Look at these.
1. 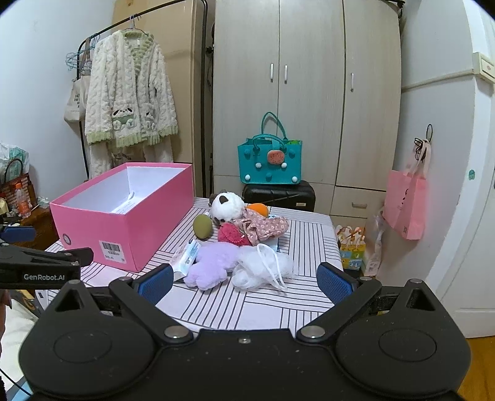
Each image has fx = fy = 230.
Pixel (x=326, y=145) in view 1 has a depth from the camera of one thousand one hundred forty-seven millimetres.
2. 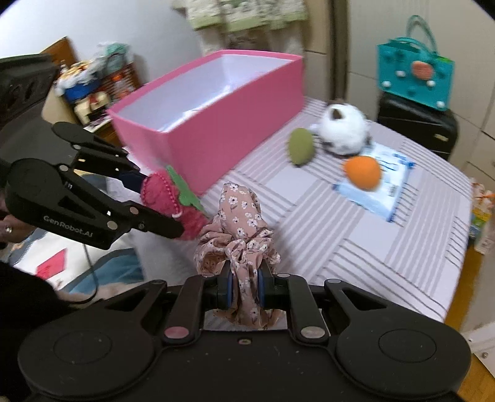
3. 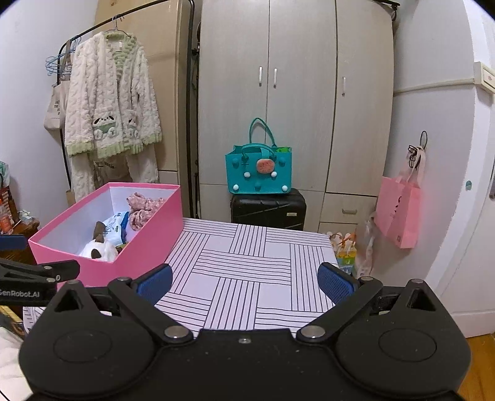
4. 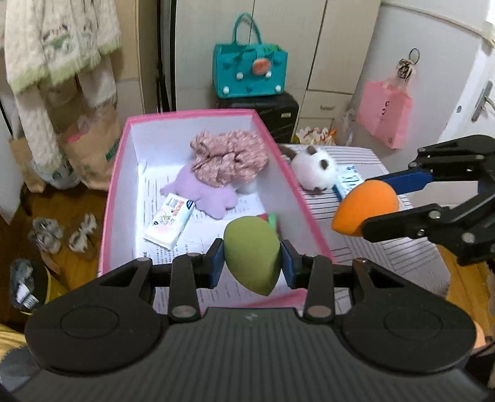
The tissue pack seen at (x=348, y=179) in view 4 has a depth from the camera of four hundred twenty-one millimetres.
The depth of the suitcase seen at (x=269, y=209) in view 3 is one thousand fifty-three millimetres.
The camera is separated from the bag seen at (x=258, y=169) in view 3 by one thousand two millimetres.
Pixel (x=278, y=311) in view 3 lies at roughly three hundred thirty-two millimetres from the camera.
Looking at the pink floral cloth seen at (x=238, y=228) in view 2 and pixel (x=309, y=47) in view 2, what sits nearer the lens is the pink floral cloth seen at (x=238, y=228) in view 2.
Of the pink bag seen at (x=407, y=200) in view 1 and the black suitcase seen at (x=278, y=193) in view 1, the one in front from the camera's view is the pink bag.
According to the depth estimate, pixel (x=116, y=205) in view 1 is five hundred forty-eight millimetres from the camera.
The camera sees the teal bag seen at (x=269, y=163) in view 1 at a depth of one thousand sixty-three millimetres.
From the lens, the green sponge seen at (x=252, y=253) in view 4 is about one hundred forty-one millimetres away.
